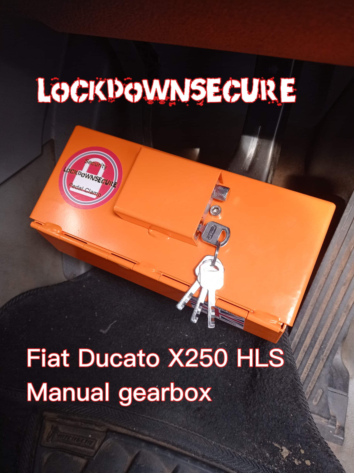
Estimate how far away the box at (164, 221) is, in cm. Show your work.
Opposite edges: (52, 170), (312, 274)
Real size ≈ 34.0 cm
Size in the image = √((312 - 52)² + (274 - 170)²) = 280 px
Focal length ≈ 380 px
Depth = focal length · real size / size in the image = 380 · 34.0 / 280 = 46.1 cm
